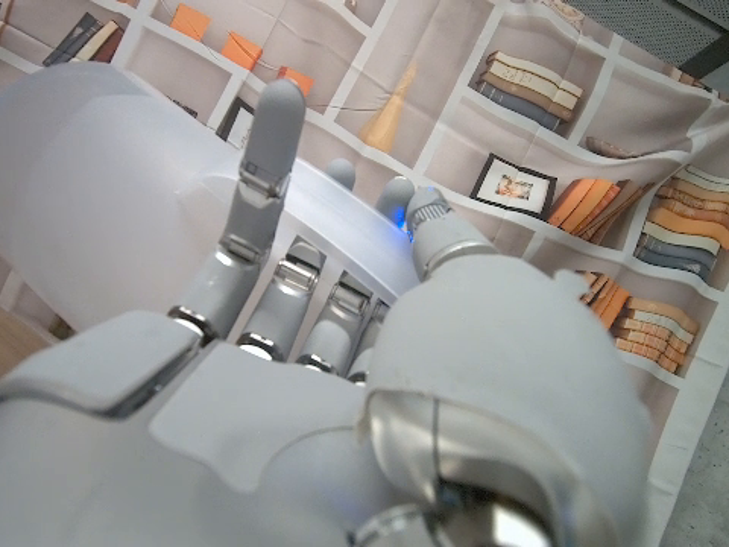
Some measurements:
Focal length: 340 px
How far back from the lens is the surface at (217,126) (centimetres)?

Around 52.9 centimetres.

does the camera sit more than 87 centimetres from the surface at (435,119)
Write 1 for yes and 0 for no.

0

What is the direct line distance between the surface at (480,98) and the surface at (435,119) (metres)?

Roughly 0.084 metres.

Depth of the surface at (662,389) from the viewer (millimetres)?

Close to 552 millimetres.

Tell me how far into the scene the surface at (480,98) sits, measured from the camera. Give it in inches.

It's roughly 22.5 inches from the lens.

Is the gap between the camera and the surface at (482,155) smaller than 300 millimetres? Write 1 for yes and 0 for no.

0

